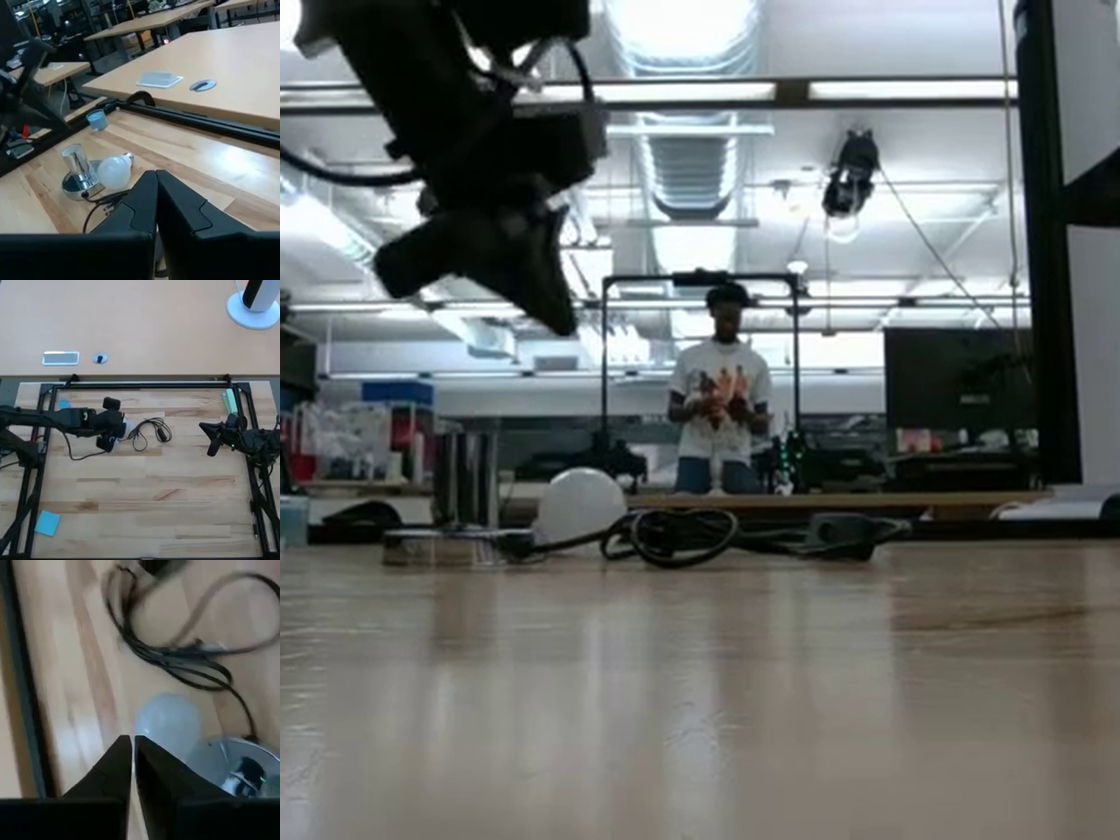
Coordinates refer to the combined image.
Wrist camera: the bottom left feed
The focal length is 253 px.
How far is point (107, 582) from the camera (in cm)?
28.6
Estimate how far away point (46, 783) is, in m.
0.35
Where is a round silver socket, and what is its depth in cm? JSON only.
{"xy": [239, 775], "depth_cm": 20.1}
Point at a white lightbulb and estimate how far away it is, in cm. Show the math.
Location: (168, 719)
Edge pixels: (144, 706), (200, 739)
Span in the image = sqrt((200 - 144)**2 + (739 - 706)**2) = 65 px
Actual span ~ 6.4 cm
Depth = focal length * actual span / span in the image = 253 * 6.4 / 65 = 24.9 cm
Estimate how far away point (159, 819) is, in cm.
7.2
